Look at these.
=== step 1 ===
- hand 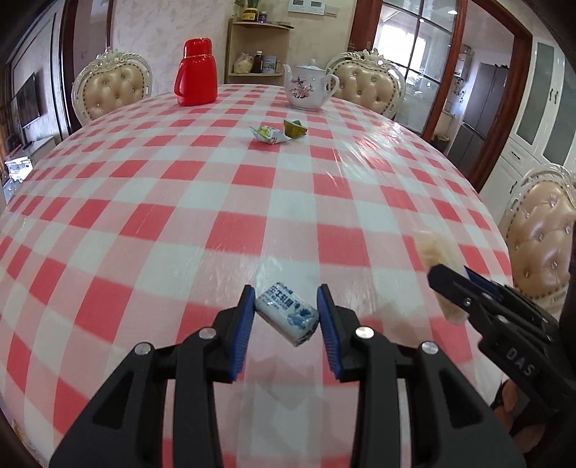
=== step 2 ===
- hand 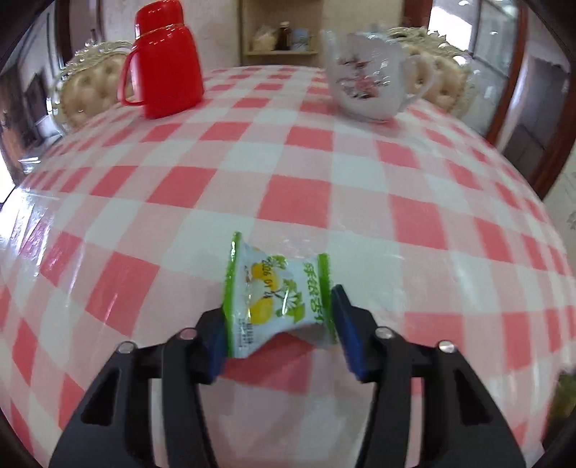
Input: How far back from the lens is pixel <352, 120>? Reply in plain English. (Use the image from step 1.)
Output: The distance between the lens and pixel <352, 120> is 59.8 cm.
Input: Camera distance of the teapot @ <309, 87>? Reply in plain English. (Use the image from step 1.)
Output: The depth at the teapot @ <309, 87> is 53.9 cm.
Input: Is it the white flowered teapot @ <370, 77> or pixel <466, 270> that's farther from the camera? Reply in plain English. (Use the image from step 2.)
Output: Looking at the white flowered teapot @ <370, 77> and pixel <466, 270>, the one further back is the white flowered teapot @ <370, 77>.
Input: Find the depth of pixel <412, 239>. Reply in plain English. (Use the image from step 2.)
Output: The distance from the camera to pixel <412, 239> is 15.7 cm.
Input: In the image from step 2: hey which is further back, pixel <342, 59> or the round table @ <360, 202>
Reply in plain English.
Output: For pixel <342, 59> versus the round table @ <360, 202>, the deeper object is pixel <342, 59>.
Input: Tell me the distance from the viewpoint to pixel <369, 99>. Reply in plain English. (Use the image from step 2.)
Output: The distance from the camera to pixel <369, 99> is 24.9 cm.
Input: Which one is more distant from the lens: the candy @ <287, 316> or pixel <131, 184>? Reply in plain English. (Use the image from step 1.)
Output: Comparing pixel <131, 184> and the candy @ <287, 316>, the more distant object is pixel <131, 184>.
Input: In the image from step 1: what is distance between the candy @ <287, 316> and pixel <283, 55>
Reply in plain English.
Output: Straight-line distance, the candy @ <287, 316> to pixel <283, 55>: 163.2 cm.
